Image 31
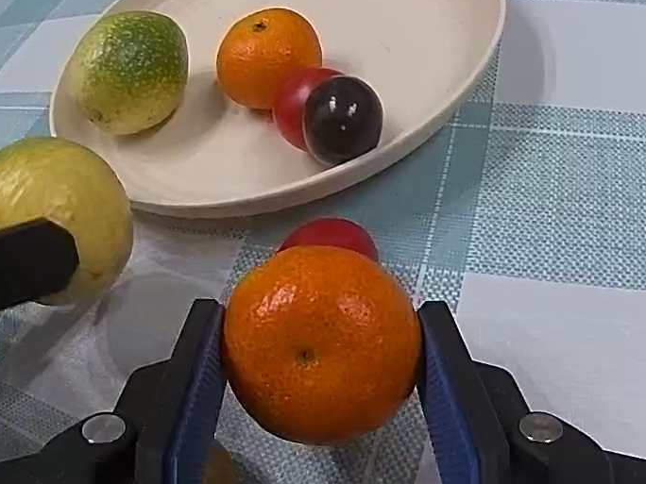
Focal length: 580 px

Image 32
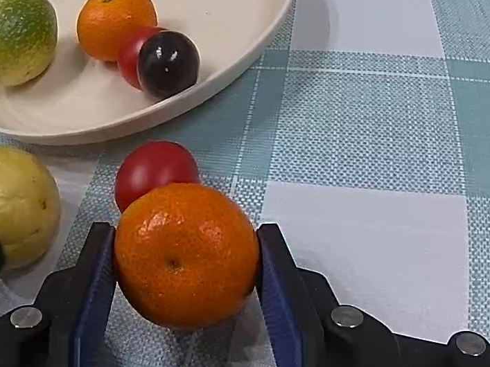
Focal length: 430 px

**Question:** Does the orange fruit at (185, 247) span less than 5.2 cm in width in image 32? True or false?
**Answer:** True

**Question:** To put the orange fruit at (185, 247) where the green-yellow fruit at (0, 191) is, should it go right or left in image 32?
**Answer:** Left

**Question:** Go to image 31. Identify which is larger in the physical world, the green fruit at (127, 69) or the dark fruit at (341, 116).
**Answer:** The green fruit

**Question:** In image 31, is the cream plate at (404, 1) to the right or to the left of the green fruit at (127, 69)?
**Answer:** Right

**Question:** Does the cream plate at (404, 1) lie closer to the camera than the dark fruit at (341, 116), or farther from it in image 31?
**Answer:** Farther

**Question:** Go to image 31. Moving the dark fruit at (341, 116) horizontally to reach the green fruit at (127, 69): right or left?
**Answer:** Left

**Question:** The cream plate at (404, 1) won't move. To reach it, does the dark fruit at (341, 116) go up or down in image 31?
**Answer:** Up

